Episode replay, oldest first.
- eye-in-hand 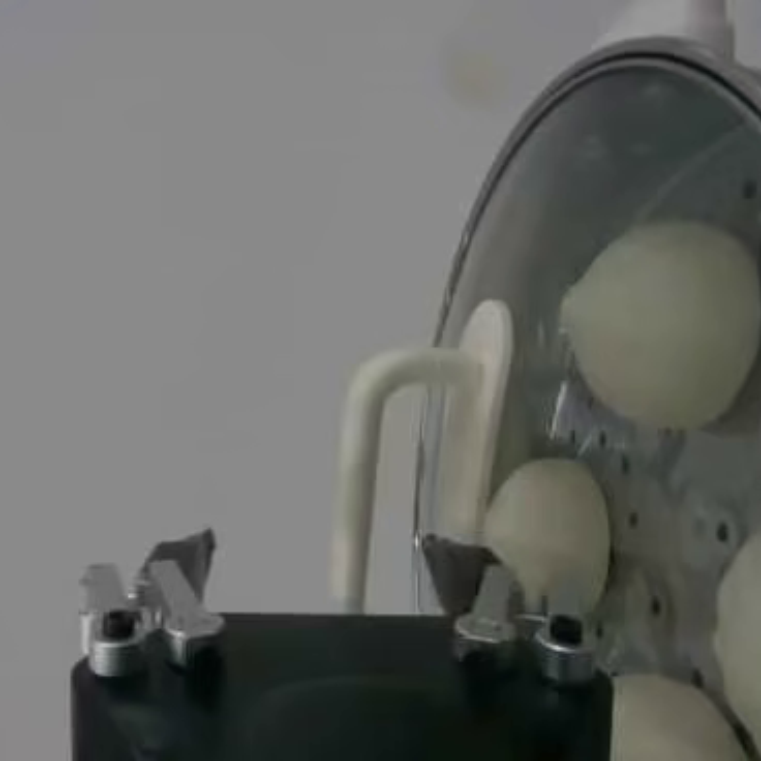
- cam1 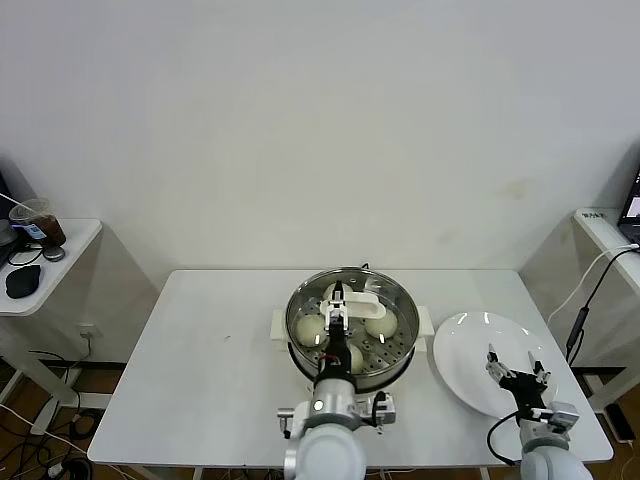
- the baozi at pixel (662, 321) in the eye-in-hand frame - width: 7 cm
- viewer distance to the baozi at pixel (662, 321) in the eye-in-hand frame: 24 cm
